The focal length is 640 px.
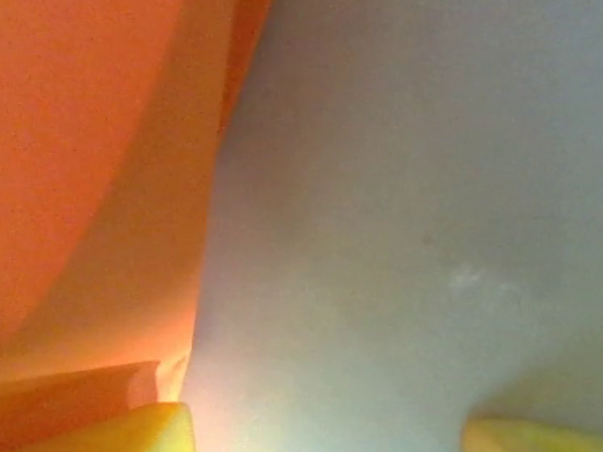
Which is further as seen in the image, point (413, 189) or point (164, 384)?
point (164, 384)

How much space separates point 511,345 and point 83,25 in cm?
6.5

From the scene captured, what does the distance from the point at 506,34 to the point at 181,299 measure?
0.059m

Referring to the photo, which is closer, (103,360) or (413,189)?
(413,189)

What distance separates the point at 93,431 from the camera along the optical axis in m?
0.083

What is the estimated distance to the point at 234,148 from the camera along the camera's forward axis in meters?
0.080

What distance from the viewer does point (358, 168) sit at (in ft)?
0.243

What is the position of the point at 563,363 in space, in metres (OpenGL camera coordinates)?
(0.032, -0.017, -0.076)

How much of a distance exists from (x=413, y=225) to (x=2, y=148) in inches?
2.42

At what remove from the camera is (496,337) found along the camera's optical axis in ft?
0.257

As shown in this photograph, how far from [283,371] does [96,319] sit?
0.030 m

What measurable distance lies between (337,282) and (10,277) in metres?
0.060

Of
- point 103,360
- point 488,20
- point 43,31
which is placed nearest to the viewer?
point 488,20

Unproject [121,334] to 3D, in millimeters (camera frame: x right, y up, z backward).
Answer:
(-28, -17, -100)

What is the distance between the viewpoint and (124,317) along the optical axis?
3.89 inches

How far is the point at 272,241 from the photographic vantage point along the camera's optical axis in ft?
0.280

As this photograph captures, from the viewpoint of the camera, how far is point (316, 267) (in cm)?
8.4

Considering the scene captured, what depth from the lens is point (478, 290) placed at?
7.6 cm

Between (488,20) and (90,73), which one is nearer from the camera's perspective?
(488,20)

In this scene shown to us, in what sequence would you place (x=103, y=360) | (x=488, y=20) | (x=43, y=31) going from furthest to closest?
(x=103, y=360) → (x=43, y=31) → (x=488, y=20)

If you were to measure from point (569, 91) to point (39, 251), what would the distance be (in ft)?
0.267

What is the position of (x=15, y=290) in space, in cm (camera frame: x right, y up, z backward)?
(-4.9, -1.1, -11.2)

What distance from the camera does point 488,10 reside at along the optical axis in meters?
0.059
